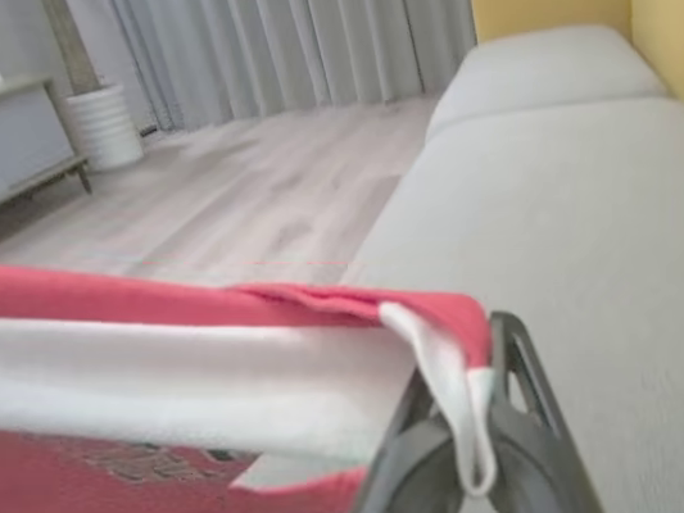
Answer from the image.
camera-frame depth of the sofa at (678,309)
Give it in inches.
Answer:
Looks like 20.0 in.
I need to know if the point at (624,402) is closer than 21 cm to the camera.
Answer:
nope
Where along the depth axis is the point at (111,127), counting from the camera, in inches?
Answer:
It's 123.5 in away.
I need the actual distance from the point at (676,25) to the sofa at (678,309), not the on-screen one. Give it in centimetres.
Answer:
Roughly 108.1 cm in a straight line.
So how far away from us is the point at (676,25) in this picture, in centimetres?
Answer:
The camera is 131.2 cm from the point at (676,25).
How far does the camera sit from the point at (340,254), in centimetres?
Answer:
Its depth is about 170.3 cm.
